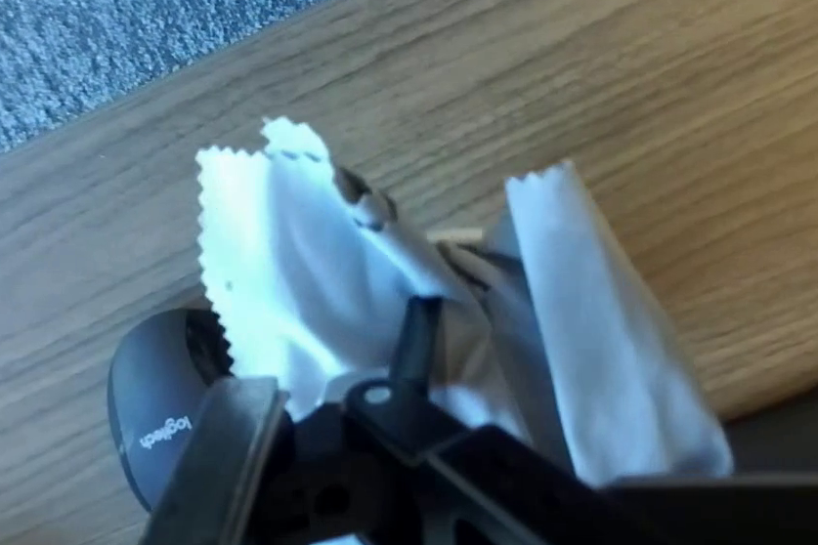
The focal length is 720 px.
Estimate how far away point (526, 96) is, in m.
0.245
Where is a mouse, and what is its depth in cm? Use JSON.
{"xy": [172, 356], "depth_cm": 24.3}
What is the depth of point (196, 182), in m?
0.257
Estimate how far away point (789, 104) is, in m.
0.241
